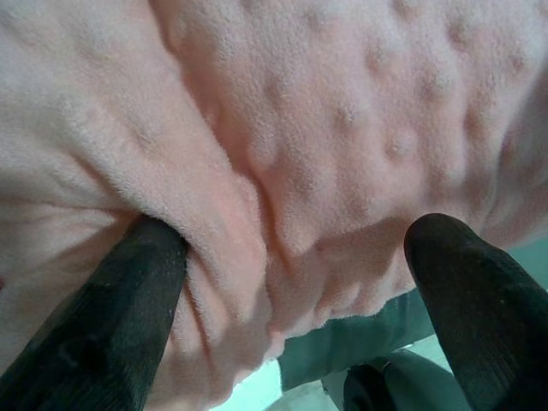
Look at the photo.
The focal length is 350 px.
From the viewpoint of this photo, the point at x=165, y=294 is 0.08 meters away.
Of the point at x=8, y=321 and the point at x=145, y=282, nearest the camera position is the point at x=145, y=282.
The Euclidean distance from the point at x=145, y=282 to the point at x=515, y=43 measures 0.10 meters.
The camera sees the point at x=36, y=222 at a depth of 0.09 meters.
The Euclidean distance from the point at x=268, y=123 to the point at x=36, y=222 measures 0.06 meters.
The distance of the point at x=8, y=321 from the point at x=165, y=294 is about 0.05 meters.
